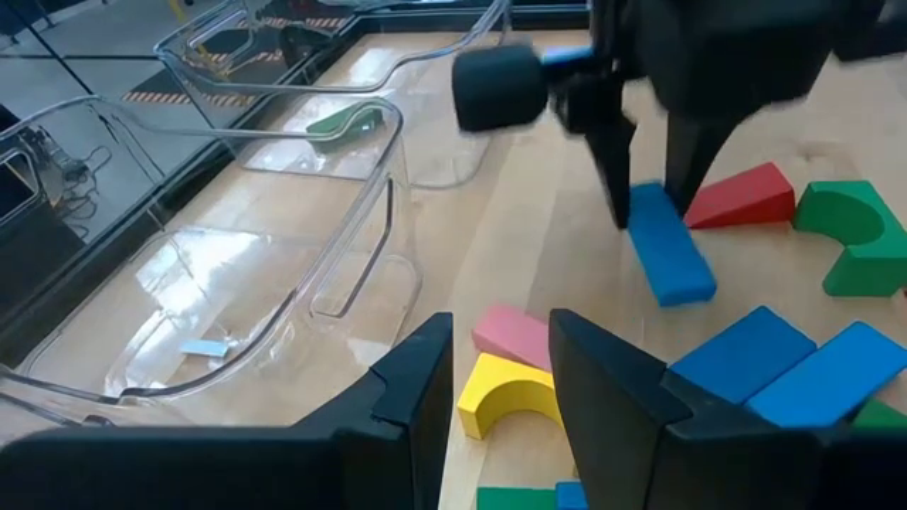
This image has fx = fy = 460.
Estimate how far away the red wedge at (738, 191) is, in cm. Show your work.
True size ≈ 3.2 cm
Edges: (737, 174), (741, 224)
Size in pixels = √((741 − 737)² + (224 − 174)²) = 50 px
Depth = focal length × true size ÷ size in pixels = 460 × 3.2 ÷ 50 = 29.4 cm
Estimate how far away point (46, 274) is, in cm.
30.3
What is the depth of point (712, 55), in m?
0.133
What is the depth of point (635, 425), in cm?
6.5
